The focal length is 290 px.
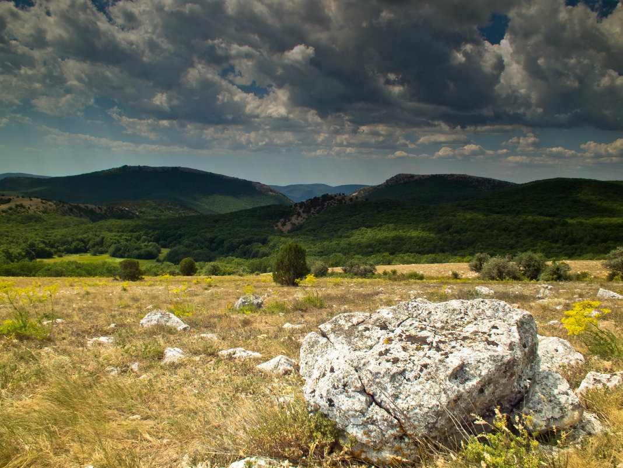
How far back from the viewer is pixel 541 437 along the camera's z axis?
2449mm

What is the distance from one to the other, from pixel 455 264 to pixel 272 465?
109 feet

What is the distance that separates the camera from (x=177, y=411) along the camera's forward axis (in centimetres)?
330

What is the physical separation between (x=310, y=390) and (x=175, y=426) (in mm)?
1487

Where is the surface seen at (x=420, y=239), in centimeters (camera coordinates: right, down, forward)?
(2250, 109, 5928)

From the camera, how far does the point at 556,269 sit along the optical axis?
21.6 m

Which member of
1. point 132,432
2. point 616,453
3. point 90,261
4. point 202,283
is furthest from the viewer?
point 90,261

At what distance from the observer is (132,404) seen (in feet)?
11.1

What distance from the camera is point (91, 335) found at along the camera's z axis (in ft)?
19.7

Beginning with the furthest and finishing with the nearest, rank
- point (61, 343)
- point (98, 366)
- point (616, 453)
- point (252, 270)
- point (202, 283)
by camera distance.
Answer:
1. point (252, 270)
2. point (202, 283)
3. point (61, 343)
4. point (98, 366)
5. point (616, 453)

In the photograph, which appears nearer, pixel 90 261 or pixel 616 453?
pixel 616 453

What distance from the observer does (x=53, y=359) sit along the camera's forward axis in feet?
14.1

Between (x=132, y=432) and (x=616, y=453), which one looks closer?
(x=616, y=453)

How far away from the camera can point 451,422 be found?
7.52 ft

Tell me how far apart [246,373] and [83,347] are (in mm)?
3248

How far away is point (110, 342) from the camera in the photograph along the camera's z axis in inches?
215

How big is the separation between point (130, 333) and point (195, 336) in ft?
4.44

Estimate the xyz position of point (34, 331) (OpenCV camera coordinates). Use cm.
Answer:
(-513, 181, 531)

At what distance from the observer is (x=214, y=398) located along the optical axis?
3.42 metres

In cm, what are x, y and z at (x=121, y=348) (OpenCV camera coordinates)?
(-332, 200, 500)

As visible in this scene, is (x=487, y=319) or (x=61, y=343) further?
(x=61, y=343)

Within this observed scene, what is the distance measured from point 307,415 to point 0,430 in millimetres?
2898

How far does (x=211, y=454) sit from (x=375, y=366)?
1.67 m
